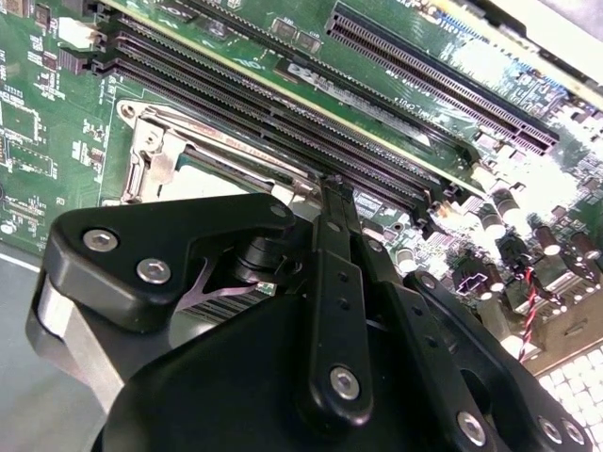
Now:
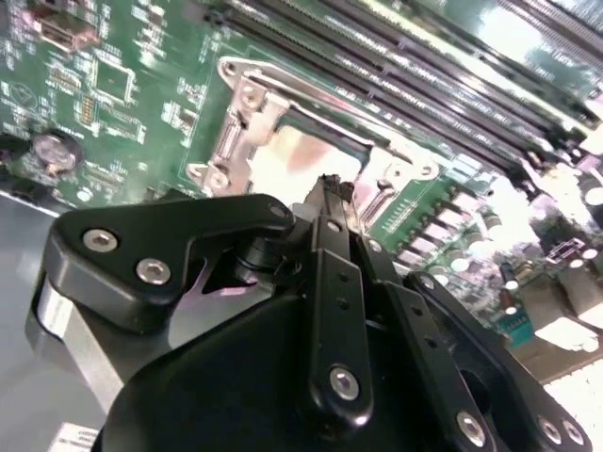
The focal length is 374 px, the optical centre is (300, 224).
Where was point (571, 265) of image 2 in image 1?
[482, 297]
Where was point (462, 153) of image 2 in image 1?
[362, 191]
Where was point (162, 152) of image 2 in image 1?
[77, 187]
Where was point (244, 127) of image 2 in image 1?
[148, 166]
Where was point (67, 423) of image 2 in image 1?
out of view
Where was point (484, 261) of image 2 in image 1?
hidden
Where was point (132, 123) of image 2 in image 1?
[43, 160]
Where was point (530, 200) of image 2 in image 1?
[425, 237]
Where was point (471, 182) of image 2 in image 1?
[377, 216]
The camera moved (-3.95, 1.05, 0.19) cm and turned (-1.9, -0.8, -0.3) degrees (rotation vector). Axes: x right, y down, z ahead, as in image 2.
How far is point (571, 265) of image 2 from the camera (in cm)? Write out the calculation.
Match in image 1: (482, 297)
Lens distortion: small
Without the rotation = (482, 297) rotated by (1.9, 0.8, 0.3) degrees = (487, 286)
Shift in x = 487 - 571 = -84 px
Pixels from centre = 487 - 300 = 187 px
Depth = (focal length × move right - pixels from centre × move ahead) / shift = (374 × (-3.95) - 187 × 0.19) / (-84) = (-1477.3 - 35.53) / (-84) = -1512.83 / (-84) = 18.0 cm
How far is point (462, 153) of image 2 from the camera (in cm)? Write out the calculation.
Match in image 1: (362, 191)
Lens distortion: small
Without the rotation = (362, 191) rotated by (1.9, 0.8, 0.3) degrees = (368, 179)
Shift in x = 368 - 462 = -94 px
Pixels from centre = 368 - 300 = 68 px
Depth = (focal length × move right - pixels from centre × move ahead) / shift = (374 × (-3.95) - 68 × 0.19) / (-94) = (-1477.3 - 12.92) / (-94) = -1490.22 / (-94) = 15.9 cm
